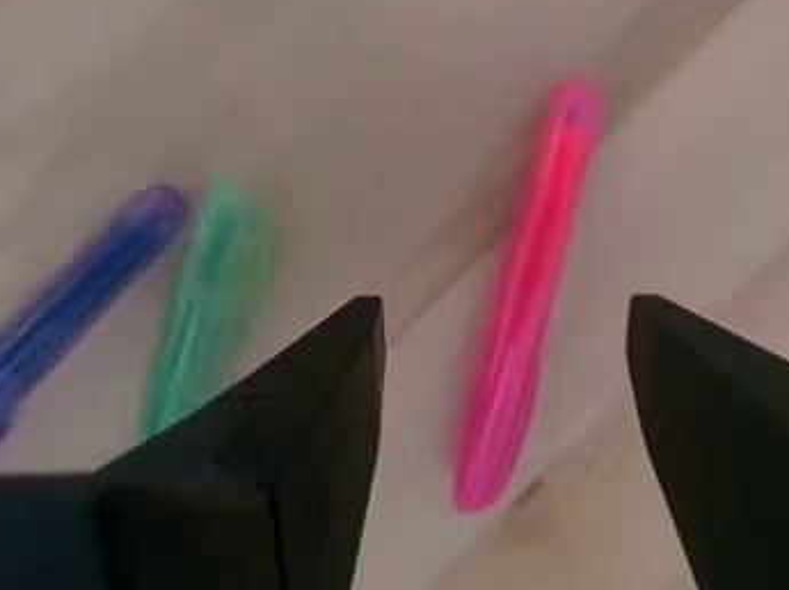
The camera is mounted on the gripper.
**the pink marker how wide**
1.2 cm

**How long is the pink marker, measured along its longest visible side?**
9.2 cm

